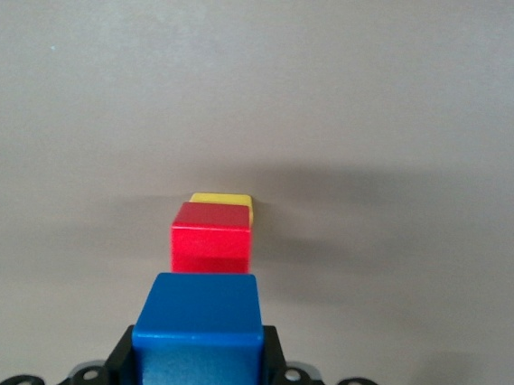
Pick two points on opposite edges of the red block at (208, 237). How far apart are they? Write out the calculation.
Physical span ≈ 4.6 cm
Endpoints: (172, 237), (250, 237)
Span in the image = 250 − 172 = 78 px
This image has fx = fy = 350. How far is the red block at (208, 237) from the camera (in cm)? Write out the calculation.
Distance from the camera = focal length × physical span ÷ span in the image = 350 × 4.6 ÷ 78 = 20.6 cm
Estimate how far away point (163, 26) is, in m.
0.26
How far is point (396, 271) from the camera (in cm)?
32.2
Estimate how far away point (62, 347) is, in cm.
36.2
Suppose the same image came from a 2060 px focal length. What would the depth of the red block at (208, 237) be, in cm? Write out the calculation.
Distance from the camera = focal length × physical span ÷ span in the image = 2060 × 4.6 ÷ 78 = 121.5 cm
